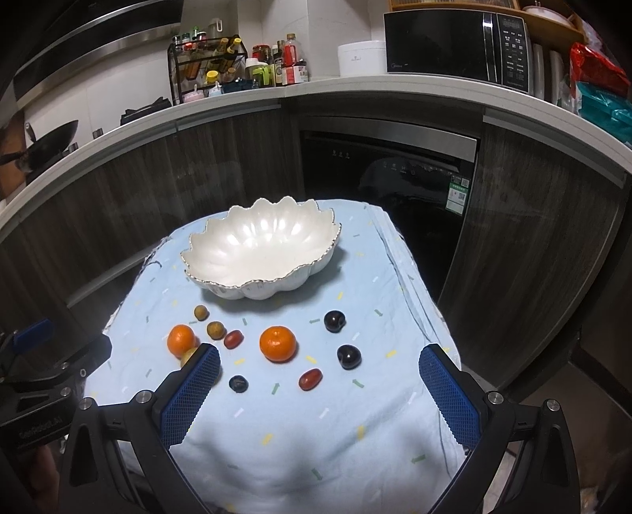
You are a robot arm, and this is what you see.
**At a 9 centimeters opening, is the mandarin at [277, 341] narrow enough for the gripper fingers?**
yes

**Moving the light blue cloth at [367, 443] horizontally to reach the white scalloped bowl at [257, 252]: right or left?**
left

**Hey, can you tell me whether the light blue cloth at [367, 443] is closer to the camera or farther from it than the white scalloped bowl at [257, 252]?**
closer

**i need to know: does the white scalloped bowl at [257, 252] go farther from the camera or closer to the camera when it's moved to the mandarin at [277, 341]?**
closer

